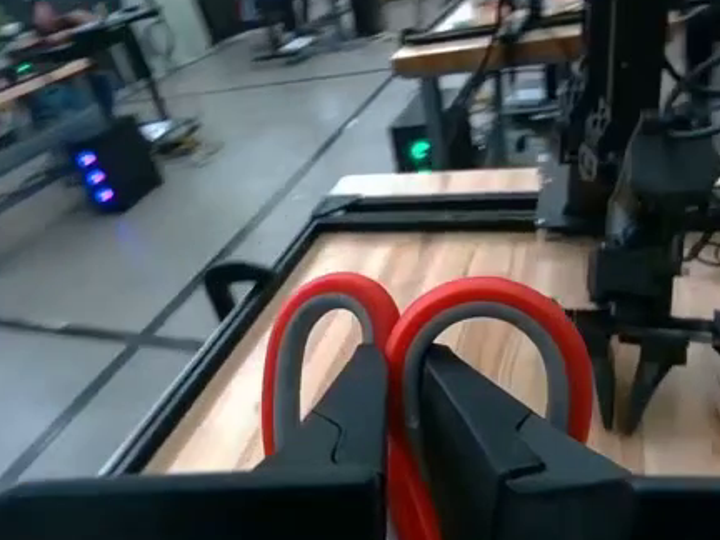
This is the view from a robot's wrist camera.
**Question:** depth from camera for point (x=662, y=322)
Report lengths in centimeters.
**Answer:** Roughly 40.2 cm from the viewpoint.

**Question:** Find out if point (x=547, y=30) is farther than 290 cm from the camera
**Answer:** no

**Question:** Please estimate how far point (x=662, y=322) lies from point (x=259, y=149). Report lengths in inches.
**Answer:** It's about 149.8 in.

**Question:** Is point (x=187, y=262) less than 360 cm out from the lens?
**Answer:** yes

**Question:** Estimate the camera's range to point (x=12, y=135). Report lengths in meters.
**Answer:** 3.664 m.

